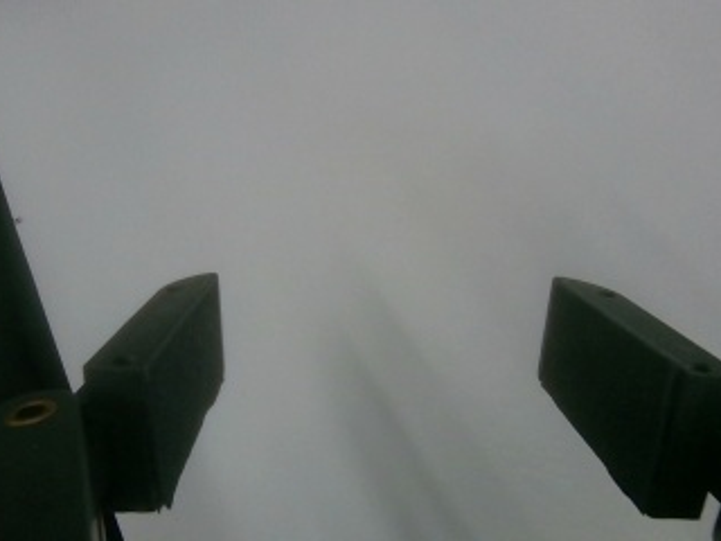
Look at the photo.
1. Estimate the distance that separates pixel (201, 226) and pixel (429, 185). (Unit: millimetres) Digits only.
99
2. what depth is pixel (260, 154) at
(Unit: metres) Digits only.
0.22
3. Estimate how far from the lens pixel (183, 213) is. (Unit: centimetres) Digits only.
21
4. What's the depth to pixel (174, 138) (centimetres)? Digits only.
22
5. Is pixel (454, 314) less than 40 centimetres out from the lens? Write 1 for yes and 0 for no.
1
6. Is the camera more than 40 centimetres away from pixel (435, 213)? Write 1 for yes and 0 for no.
0
